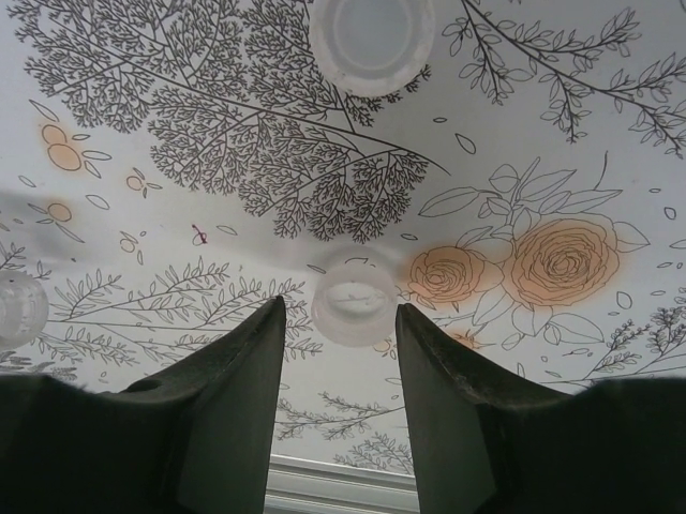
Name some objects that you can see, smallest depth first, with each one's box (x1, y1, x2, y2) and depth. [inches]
- clear plastic cup: [310, 0, 435, 97], 4.6 in
- clear plastic cup: [312, 262, 397, 347], 6.4 in
- clear plastic cup: [0, 270, 49, 350], 7.3 in

